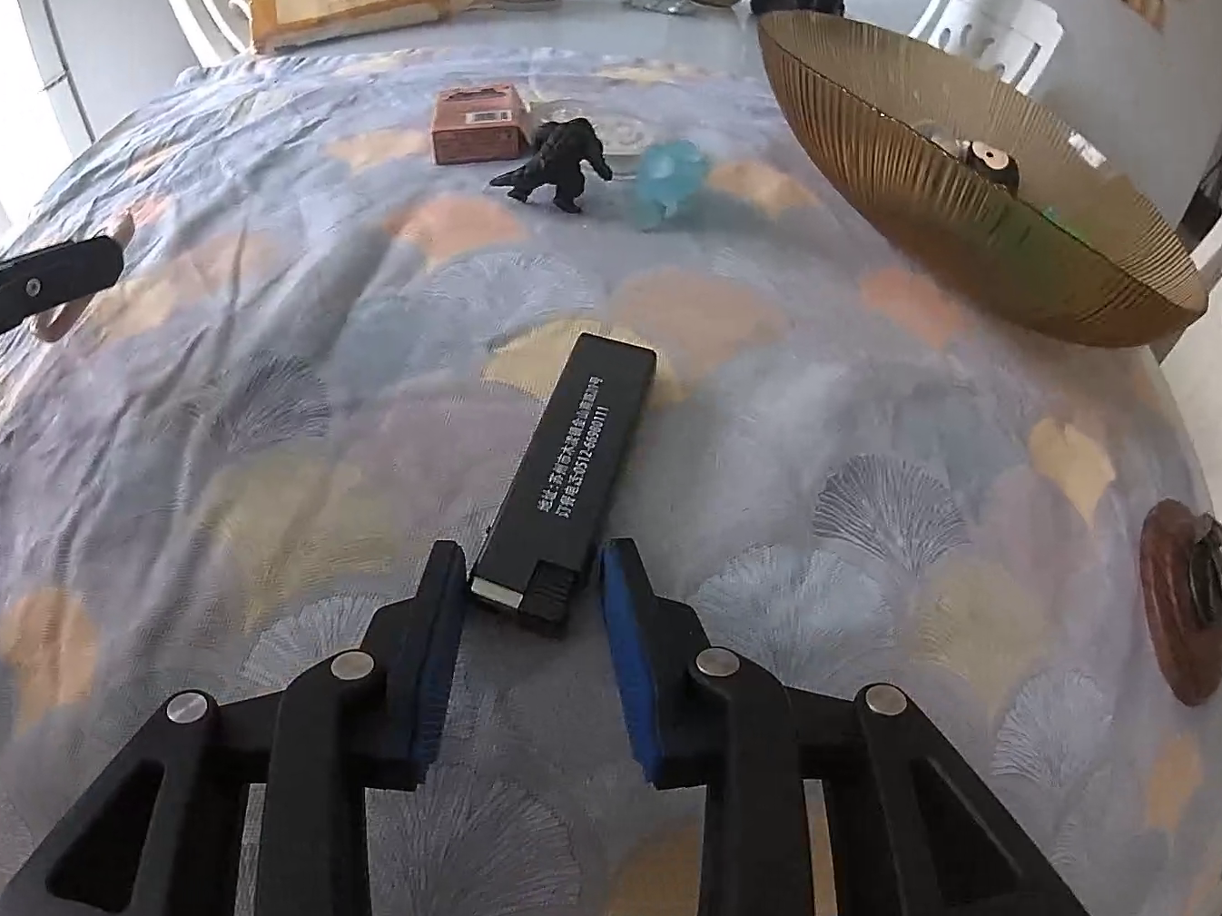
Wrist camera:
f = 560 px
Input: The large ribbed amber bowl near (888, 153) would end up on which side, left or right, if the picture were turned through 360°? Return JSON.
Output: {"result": "right"}
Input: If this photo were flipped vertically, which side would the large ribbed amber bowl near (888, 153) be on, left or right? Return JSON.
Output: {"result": "right"}
